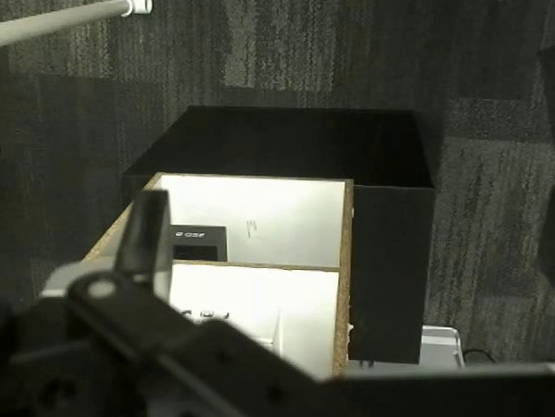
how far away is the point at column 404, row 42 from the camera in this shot around 124.1 centimetres
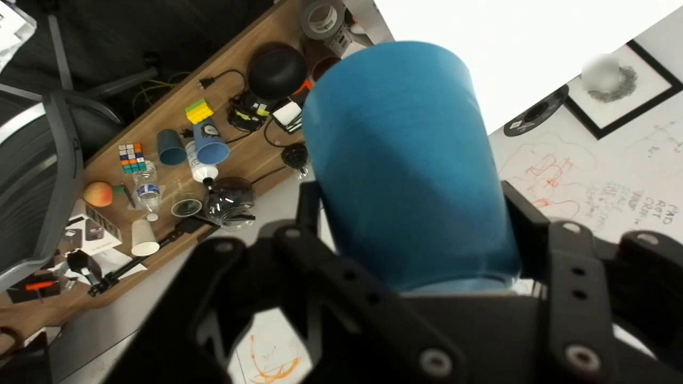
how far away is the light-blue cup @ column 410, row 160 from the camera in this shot around 12.9 centimetres
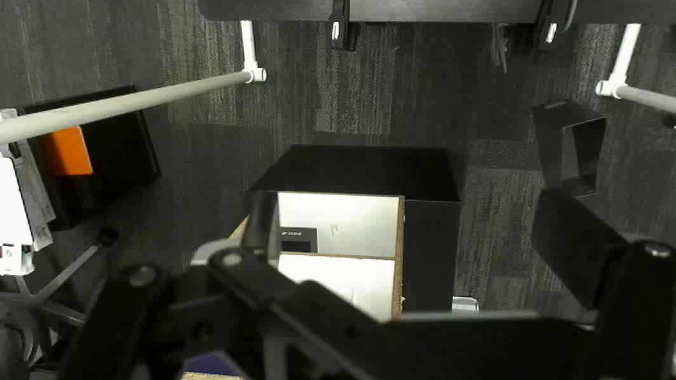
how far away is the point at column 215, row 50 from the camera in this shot around 126.2 centimetres
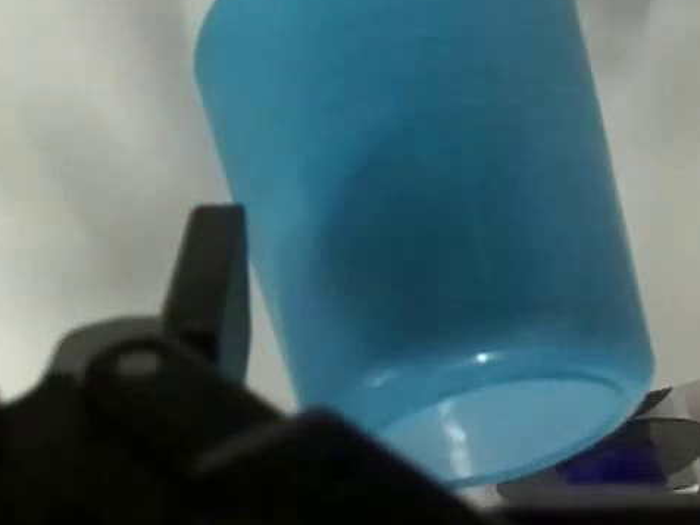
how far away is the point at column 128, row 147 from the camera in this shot around 21.7 centimetres
